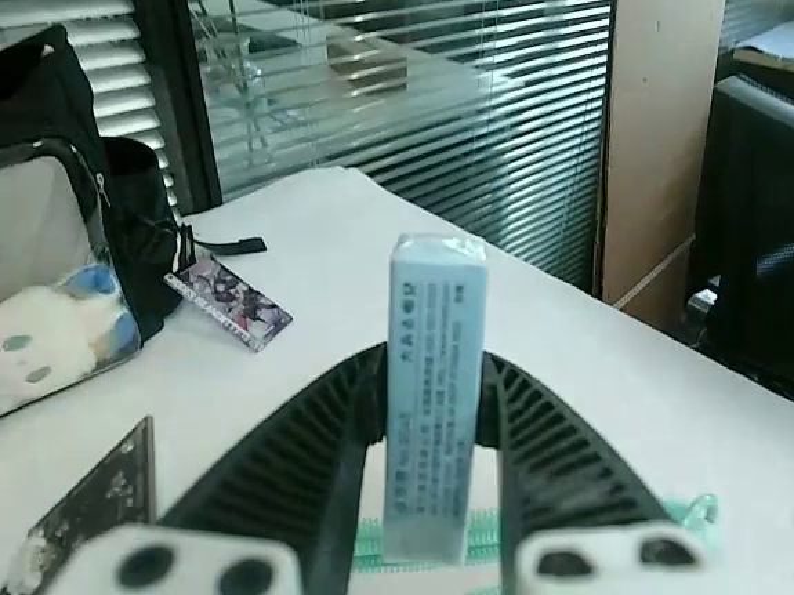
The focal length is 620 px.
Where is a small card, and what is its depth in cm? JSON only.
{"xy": [227, 293], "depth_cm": 57.1}
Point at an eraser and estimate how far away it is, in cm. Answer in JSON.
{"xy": [435, 401], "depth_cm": 12.1}
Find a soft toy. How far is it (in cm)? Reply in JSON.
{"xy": [55, 325], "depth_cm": 46.8}
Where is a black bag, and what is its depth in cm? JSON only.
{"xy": [83, 180], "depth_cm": 46.1}
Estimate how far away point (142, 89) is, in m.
0.695
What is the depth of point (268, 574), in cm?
6.9
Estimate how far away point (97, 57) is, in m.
0.651
